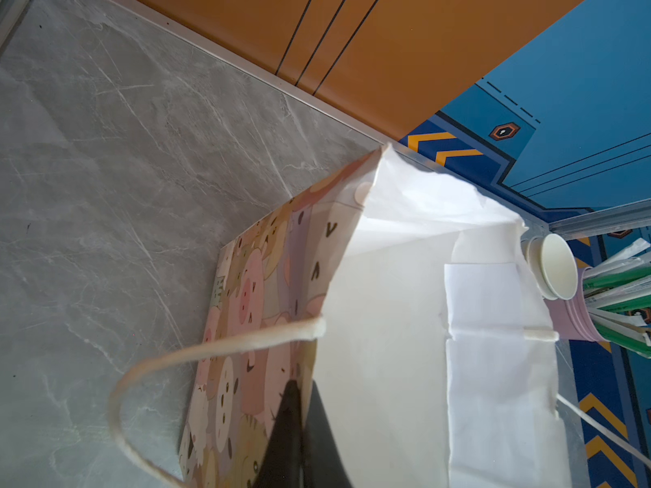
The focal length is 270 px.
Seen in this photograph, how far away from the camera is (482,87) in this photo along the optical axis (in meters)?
0.452

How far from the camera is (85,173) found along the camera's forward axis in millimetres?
272

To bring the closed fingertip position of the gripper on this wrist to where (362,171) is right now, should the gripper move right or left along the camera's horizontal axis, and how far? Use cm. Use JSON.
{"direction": "right", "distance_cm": 2.0}

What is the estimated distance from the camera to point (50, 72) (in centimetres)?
27.1

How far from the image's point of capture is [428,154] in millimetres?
610

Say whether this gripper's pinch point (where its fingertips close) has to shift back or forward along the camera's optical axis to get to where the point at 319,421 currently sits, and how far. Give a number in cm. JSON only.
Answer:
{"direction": "back", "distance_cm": 2.1}

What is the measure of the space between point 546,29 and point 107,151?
1.816 feet

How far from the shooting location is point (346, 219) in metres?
0.084

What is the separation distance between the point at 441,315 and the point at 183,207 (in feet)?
0.965

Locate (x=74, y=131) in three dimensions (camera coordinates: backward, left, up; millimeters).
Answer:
(-274, 274, 115)

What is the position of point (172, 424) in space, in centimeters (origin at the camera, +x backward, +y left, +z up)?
(-27.3, 15.9, -17.5)

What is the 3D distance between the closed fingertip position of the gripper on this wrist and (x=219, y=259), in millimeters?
247

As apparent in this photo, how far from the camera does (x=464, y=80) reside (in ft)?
1.455

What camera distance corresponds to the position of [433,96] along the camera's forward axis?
47.3cm

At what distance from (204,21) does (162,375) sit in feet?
1.460

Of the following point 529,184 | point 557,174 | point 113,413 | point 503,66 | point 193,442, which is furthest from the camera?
point 529,184

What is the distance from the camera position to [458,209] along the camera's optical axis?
0.532 ft

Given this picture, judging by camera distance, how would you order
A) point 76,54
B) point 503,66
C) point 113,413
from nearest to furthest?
point 113,413 → point 76,54 → point 503,66

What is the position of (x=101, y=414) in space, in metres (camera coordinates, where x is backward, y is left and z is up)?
(-0.245, 0.213, -0.152)

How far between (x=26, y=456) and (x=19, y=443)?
1.2cm

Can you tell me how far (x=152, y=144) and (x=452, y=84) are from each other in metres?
0.450

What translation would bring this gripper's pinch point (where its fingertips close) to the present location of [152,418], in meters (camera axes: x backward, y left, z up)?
(-0.169, 0.167, -0.116)

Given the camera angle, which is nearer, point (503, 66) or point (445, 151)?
point (503, 66)

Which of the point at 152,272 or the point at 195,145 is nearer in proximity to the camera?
the point at 152,272

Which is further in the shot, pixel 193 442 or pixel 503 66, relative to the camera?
pixel 503 66

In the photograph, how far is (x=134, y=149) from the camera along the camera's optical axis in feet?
0.988

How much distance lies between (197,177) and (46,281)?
18.1 cm
